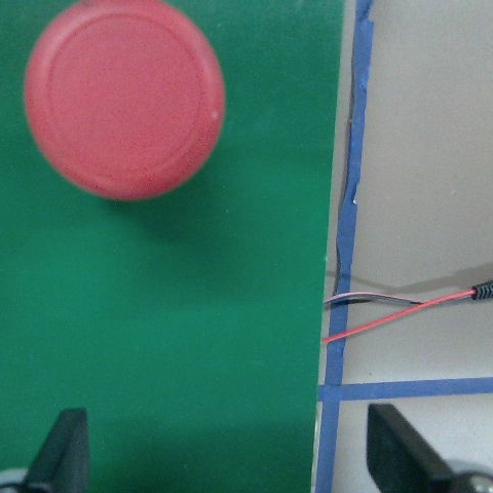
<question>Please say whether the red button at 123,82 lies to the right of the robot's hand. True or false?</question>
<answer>false</answer>
